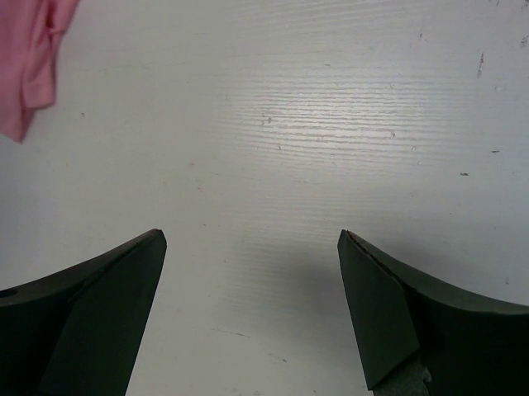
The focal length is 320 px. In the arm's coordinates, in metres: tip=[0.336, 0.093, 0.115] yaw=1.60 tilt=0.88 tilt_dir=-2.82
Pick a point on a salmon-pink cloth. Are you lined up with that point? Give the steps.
Salmon-pink cloth: at (34, 25)
Going straight down, the gripper lands at: (301, 218)
Error right in the picture ~ -0.256 m
Error up in the picture ~ 0.177 m
Picture right, in the arm's axes = (cos(yaw), sin(yaw)) = (cos(1.60), sin(1.60)) = (-0.029, 1.000)
Picture up, in the arm's axes = (-sin(yaw), cos(yaw)) = (-1.000, -0.029)
Move = error right * picture right + error up * picture up = -0.256 * (-0.029, 1.000) + 0.177 * (-1.000, -0.029) = (-0.170, -0.261) m
Target = tip + move = (0.336, 0.093) + (-0.170, -0.261) = (0.166, -0.168) m
Distance to move = sqrt((-0.170)**2 + (-0.261)**2) = 0.311 m
Lined up (within 0.02 m)? 0.311 >= 0.02, so no
